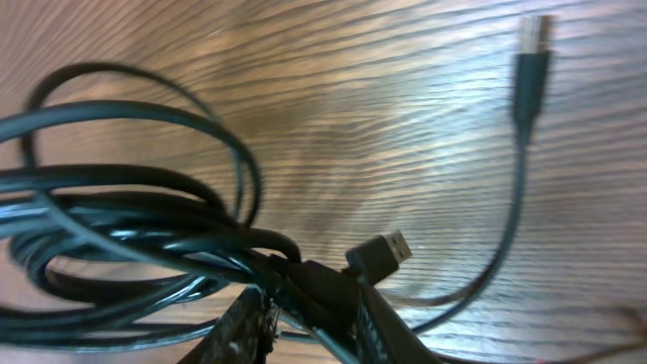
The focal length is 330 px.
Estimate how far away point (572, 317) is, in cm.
14.4
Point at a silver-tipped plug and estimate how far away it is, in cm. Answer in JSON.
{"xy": [534, 37], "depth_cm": 13.3}
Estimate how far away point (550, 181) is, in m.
0.139
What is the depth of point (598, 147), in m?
0.129
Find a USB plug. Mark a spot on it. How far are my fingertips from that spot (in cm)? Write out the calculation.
Where the fingertips would meet: pixel (319, 301), depth ≈ 9.5 cm
USB plug: pixel (385, 251), depth ≈ 14.1 cm
Ahead = object depth - fingertip depth = 14.1 - 9.5 = 4.6 cm
Right of the fingertips ≈ 2.8 cm
Down from the fingertips ≈ -0.5 cm
Straight-line distance = √(ahead² + right² + down²) = √(4.6² + 2.8² + (-0.5)²) = 5.4 cm
